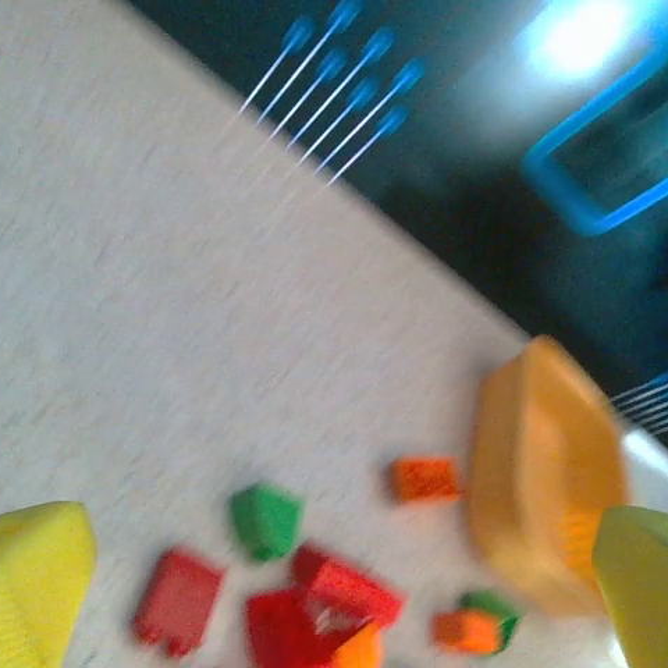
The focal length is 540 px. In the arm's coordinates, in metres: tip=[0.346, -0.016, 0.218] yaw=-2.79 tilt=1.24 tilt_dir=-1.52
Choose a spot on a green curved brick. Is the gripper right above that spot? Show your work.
Green curved brick: pixel (266, 514)
Where the gripper would land: (6, 648)
Offset right in the image ~ 0.098 m
Offset up in the image ~ 0.070 m
Image right, in the arm's axes = (cos(yaw), sin(yaw)) = (cos(-2.79), sin(-2.79)) = (-0.939, -0.344)
Image up, in the arm's axes = (-sin(yaw), cos(yaw)) = (0.344, -0.939)
Move = offset right * image right + offset up * image up = 0.098 * (-0.939, -0.344) + 0.070 * (0.344, -0.939) = (-0.068, -0.099) m
New position = tip + move = (0.346, -0.016) + (-0.068, -0.099) = (0.278, -0.115) m
Length of the move = sqrt((-0.068)**2 + (-0.099)**2) = 0.120 m
Lined up (within 0.02 m)? 0.120 >= 0.02, so no
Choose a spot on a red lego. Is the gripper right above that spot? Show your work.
Red lego: pixel (173, 615)
Where the gripper would land: (6, 648)
Offset right in the image ~ 0.062 m
Offset up in the image ~ 0.018 m
Image right, in the arm's axes = (cos(yaw), sin(yaw)) = (cos(-2.79), sin(-2.79)) = (-0.939, -0.344)
Image up, in the arm's axes = (-sin(yaw), cos(yaw)) = (0.344, -0.939)
Move = offset right * image right + offset up * image up = 0.062 * (-0.939, -0.344) + 0.018 * (0.344, -0.939) = (-0.052, -0.038) m
New position = tip + move = (0.346, -0.016) + (-0.052, -0.038) = (0.294, -0.054) m
Length of the move = sqrt((-0.052)**2 + (-0.038)**2) = 0.064 m
Lined up (within 0.02 m)? 0.064 >= 0.02, so no
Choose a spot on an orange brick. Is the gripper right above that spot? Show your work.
Orange brick: pixel (423, 479)
Where the gripper would land: (6, 648)
Offset right in the image ~ 0.238 m
Offset up in the image ~ 0.131 m
Image right, in the arm's axes = (cos(yaw), sin(yaw)) = (cos(-2.79), sin(-2.79)) = (-0.939, -0.344)
Image up, in the arm's axes = (-sin(yaw), cos(yaw)) = (0.344, -0.939)
Move = offset right * image right + offset up * image up = 0.238 * (-0.939, -0.344) + 0.131 * (0.344, -0.939) = (-0.178, -0.205) m
New position = tip + move = (0.346, -0.016) + (-0.178, -0.205) = (0.168, -0.221) m
Length of the move = sqrt((-0.178)**2 + (-0.205)**2) = 0.271 m
Lined up (within 0.02 m)? 0.271 >= 0.02, so no
